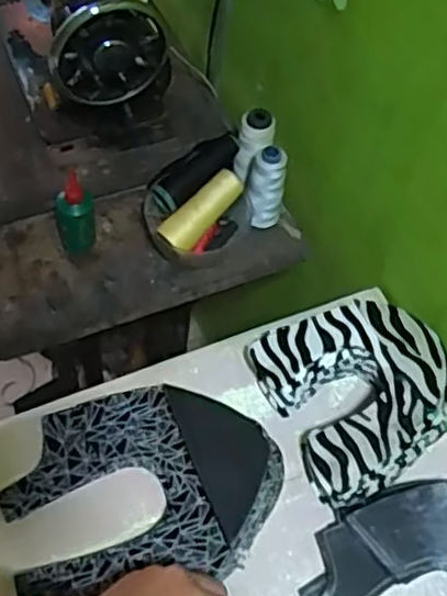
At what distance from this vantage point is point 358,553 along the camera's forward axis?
636 mm

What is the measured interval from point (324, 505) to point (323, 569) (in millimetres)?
55

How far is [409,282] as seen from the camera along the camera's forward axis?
2.458 feet

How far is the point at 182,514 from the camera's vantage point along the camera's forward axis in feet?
2.035

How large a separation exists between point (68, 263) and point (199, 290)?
154 millimetres

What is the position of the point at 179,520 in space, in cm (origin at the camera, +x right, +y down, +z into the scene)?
(-3.9, 18.7, 61.9)

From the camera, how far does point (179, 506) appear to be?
624mm

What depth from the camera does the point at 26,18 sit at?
38.98 inches

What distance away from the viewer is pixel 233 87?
3.095ft

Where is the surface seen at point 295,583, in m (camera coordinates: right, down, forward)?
(0.060, 0.242, 0.645)

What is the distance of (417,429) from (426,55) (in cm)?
33.6

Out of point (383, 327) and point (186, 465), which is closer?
point (186, 465)

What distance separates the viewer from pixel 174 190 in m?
0.777

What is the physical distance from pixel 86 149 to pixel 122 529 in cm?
46.2

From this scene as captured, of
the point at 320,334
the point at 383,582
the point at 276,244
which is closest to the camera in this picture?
the point at 383,582

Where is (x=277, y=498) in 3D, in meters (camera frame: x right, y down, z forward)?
(0.047, 0.179, 0.665)

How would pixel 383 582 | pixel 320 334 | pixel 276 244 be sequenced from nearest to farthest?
1. pixel 383 582
2. pixel 320 334
3. pixel 276 244

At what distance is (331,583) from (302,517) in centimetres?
6.1

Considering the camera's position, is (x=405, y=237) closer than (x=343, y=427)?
No

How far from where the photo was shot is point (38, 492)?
0.638m

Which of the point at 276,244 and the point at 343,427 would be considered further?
the point at 276,244

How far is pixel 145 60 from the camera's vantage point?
773 millimetres

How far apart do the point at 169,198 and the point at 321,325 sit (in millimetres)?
220
